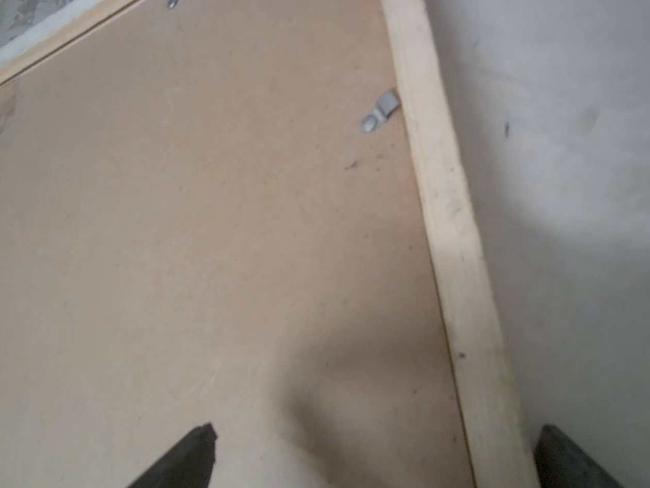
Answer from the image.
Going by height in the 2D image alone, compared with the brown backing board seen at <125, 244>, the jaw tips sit lower.
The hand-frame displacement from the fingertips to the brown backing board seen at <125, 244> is 11.0 cm left, 2.1 cm up and 8.2 cm forward.
